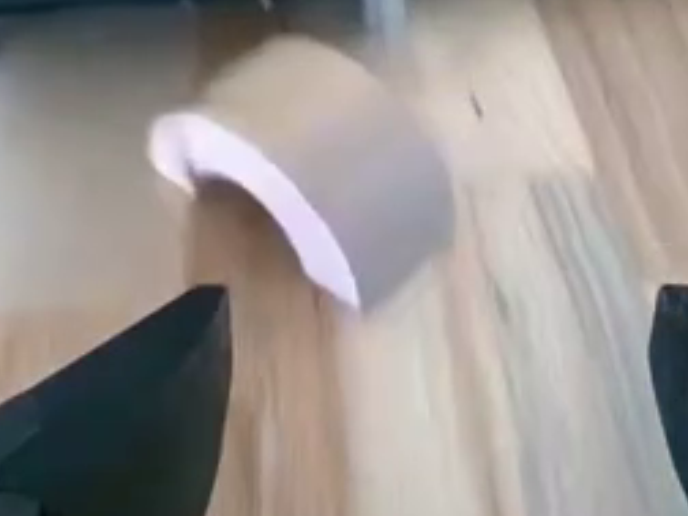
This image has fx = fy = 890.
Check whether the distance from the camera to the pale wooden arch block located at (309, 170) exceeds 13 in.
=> no
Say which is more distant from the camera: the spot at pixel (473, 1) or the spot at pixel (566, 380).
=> the spot at pixel (473, 1)
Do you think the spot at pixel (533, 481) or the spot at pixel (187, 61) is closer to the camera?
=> the spot at pixel (533, 481)
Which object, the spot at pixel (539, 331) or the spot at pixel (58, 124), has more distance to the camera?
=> the spot at pixel (58, 124)
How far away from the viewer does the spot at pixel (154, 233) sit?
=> 7.1 in
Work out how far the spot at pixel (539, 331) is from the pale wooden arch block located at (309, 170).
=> 2.1 in
